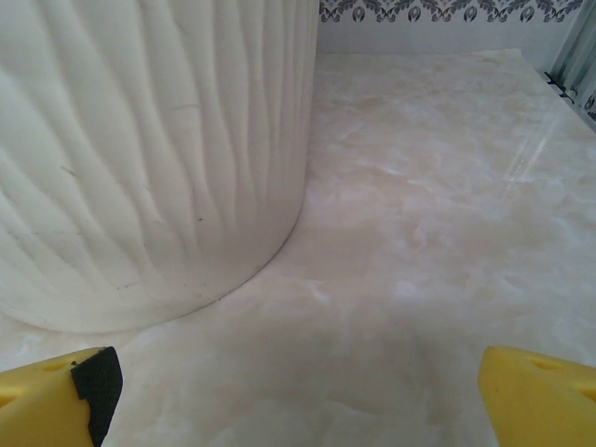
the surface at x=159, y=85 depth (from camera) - 4 inches
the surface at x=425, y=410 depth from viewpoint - 6 inches
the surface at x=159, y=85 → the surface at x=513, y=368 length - 4 inches
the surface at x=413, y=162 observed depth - 11 inches
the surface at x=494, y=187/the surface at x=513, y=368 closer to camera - The surface at x=513, y=368
